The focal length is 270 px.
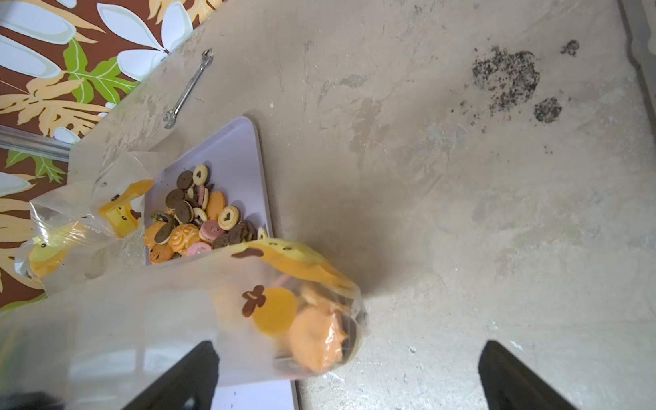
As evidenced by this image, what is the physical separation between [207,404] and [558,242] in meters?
0.235

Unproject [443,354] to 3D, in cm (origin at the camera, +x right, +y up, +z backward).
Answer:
(9.8, -11.8, -22.2)

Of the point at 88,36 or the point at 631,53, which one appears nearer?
the point at 631,53

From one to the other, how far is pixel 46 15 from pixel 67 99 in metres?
0.221

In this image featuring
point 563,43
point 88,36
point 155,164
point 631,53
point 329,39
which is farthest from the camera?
point 88,36

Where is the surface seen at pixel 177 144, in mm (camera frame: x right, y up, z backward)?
(-258, 98, -487)

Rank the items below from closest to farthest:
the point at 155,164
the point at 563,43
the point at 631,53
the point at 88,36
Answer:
the point at 631,53
the point at 563,43
the point at 155,164
the point at 88,36

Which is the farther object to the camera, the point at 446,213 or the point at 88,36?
the point at 88,36

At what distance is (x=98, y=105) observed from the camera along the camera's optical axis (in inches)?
27.39

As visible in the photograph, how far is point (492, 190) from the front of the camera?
0.217 m

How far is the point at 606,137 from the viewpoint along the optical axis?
181 mm

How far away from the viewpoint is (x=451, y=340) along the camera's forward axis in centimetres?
22.0

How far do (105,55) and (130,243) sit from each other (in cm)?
36.1

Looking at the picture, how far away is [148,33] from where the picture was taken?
549mm

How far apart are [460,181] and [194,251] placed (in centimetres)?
32.1

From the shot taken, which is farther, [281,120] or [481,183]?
[281,120]

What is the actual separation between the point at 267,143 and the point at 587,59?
0.329 meters

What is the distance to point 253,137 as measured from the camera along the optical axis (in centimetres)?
36.7

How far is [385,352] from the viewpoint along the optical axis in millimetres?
248

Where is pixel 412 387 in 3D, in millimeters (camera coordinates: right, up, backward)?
(75, -149, -232)

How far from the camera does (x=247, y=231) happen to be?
335mm

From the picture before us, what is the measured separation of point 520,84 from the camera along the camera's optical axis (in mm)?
215

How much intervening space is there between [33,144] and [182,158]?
0.604 meters
